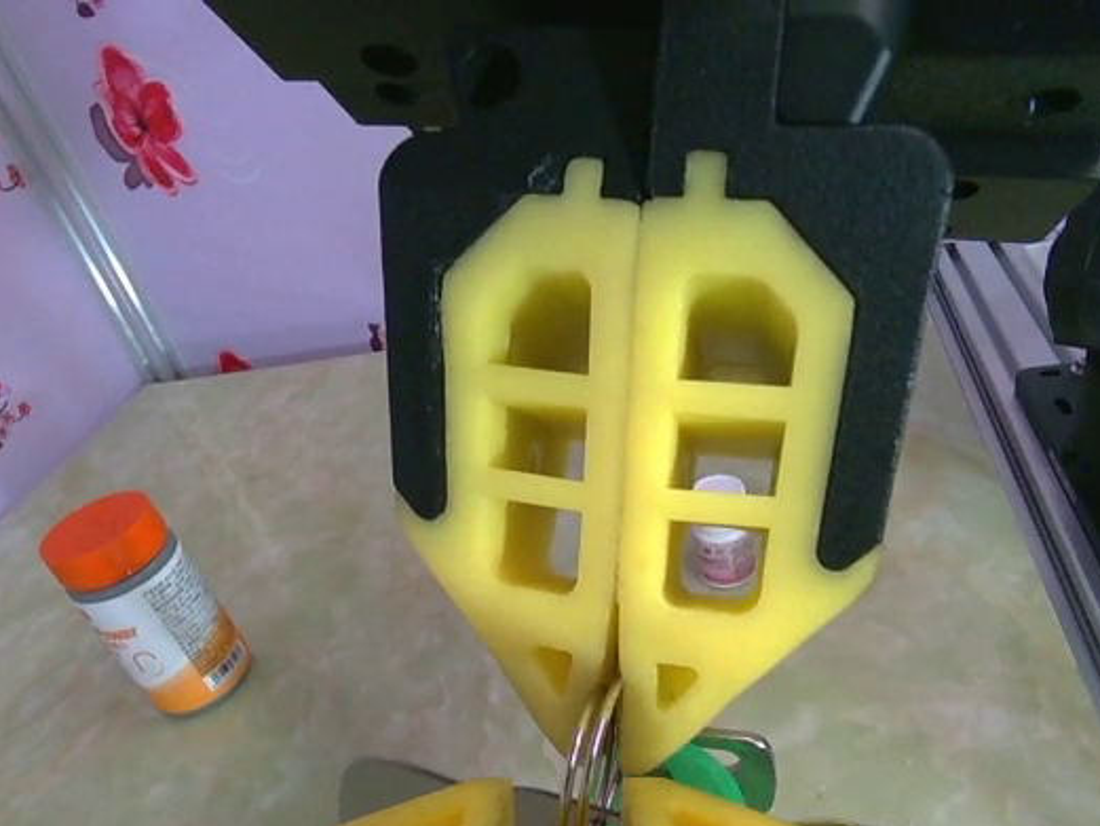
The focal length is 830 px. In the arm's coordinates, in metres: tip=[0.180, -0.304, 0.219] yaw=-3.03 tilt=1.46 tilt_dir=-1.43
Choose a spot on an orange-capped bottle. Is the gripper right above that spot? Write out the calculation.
Orange-capped bottle: at (117, 558)
Going straight down, the gripper lands at: (564, 765)
Error right in the image ≈ -0.232 m
Error up in the image ≈ 0.218 m
Image right, in the arm's axes = (cos(yaw), sin(yaw)) = (cos(-3.03), sin(-3.03)) = (-0.994, -0.111)
Image up, in the arm's axes = (-sin(yaw), cos(yaw)) = (0.111, -0.994)
Move = error right * image right + error up * image up = -0.232 * (-0.994, -0.111) + 0.218 * (0.111, -0.994) = (0.255, -0.191) m
Goal = tip + move = (0.180, -0.304) + (0.255, -0.191) = (0.435, -0.495) m
Length of the move = sqrt(0.255^2 + (-0.191)^2) = 0.319 m
Lined up (within 0.02 m)? 0.319 >= 0.02, so no
